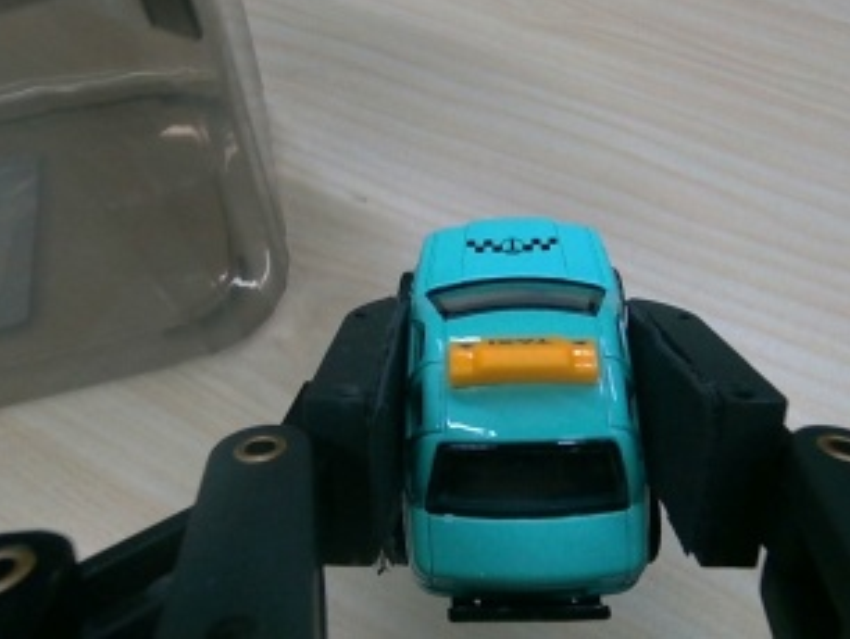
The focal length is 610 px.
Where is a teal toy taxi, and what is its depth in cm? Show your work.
Position in the image: (529, 518)
Opposite edges: (407, 420), (635, 416)
Size in the image = √((635 - 407)² + (420 - 416)²) = 228 px
Real size ≈ 3.0 cm
Distance = focal length × real size / size in the image = 610 × 3.0 / 228 = 8.0 cm
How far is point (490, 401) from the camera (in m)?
0.078
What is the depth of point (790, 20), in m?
0.262
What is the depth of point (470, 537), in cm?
7.4
